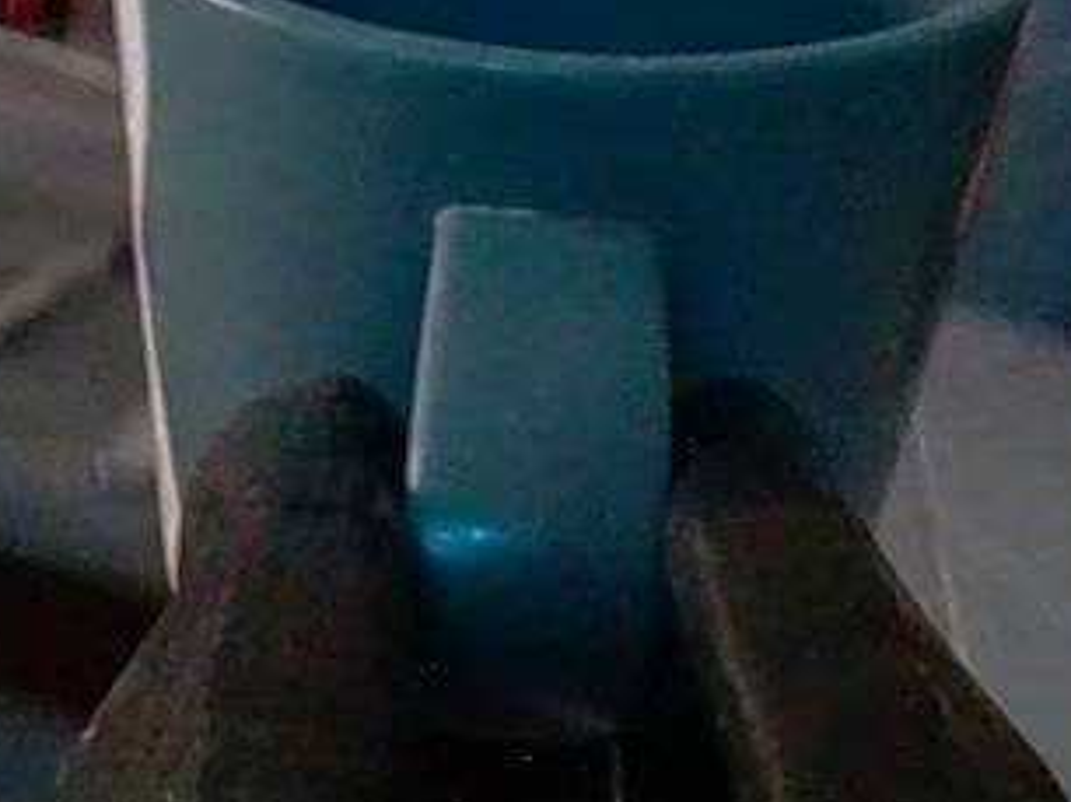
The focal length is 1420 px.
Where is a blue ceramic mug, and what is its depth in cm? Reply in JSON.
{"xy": [551, 99], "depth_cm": 8.5}
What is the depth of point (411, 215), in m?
0.09
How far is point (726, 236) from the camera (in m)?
0.09
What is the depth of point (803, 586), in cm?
6.8
